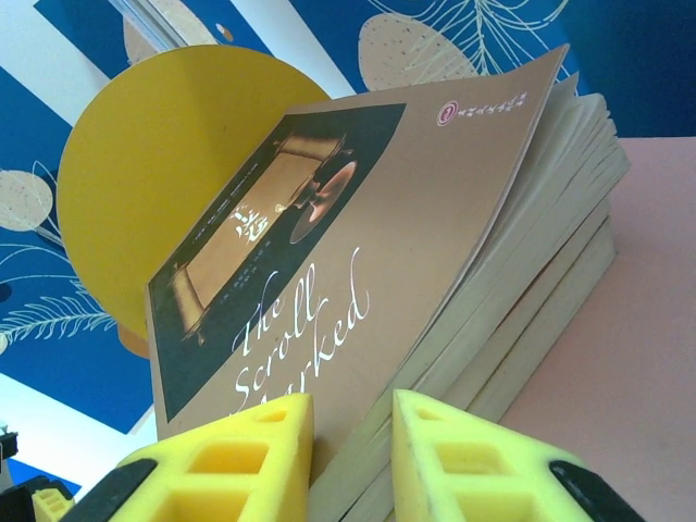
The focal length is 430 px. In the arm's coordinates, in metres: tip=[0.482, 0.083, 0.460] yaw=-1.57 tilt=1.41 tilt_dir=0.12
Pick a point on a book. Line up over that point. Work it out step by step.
Book: at (356, 266)
Where the gripper would land: (351, 413)
Offset right in the image ≈ 0.007 m
Offset up in the image ≈ 0.038 m
Image right, in the arm's axes = (cos(yaw), sin(yaw)) = (cos(-1.57), sin(-1.57)) = (0.001, -1.000)
Image up, in the arm's axes = (-sin(yaw), cos(yaw)) = (1.000, 0.001)
Move = offset right * image right + offset up * image up = 0.007 * (0.001, -1.000) + 0.038 * (1.000, 0.001) = (0.038, -0.007) m
Target = tip + move = (0.482, 0.083) + (0.038, -0.007) = (0.520, 0.076) m
Length of the move = sqrt(0.038^2 + (-0.007)^2) = 0.039 m
Lined up before moving (within 0.02 m)? 0.039 >= 0.02, so no
